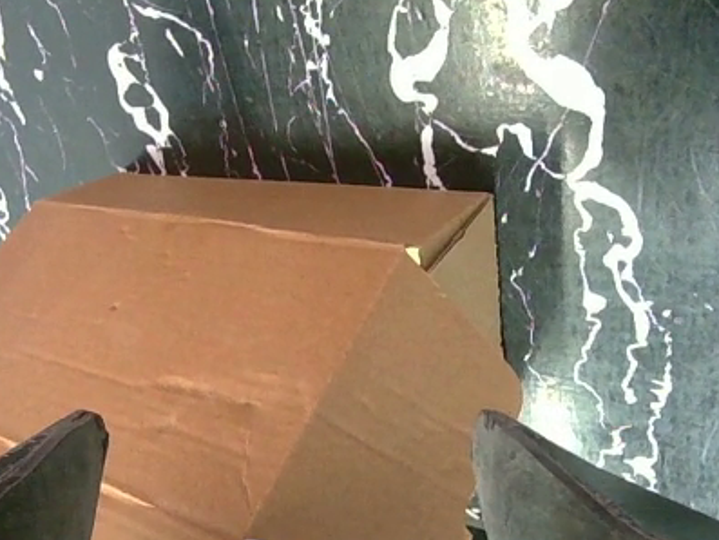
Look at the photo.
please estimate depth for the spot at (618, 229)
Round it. From where the picture was taken, the spot at (618, 229) is about 22 centimeters away.
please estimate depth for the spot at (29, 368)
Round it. From where the picture was taken, the spot at (29, 368) is about 21 centimeters away.
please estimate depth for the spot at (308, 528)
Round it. From where the picture was taken, the spot at (308, 528) is about 16 centimeters away.
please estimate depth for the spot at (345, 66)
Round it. From where the picture was taken, the spot at (345, 66) is about 24 centimeters away.
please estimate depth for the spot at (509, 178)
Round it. From where the picture was taken, the spot at (509, 178) is about 23 centimeters away.
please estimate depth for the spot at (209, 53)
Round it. From where the picture was taken, the spot at (209, 53) is about 26 centimeters away.
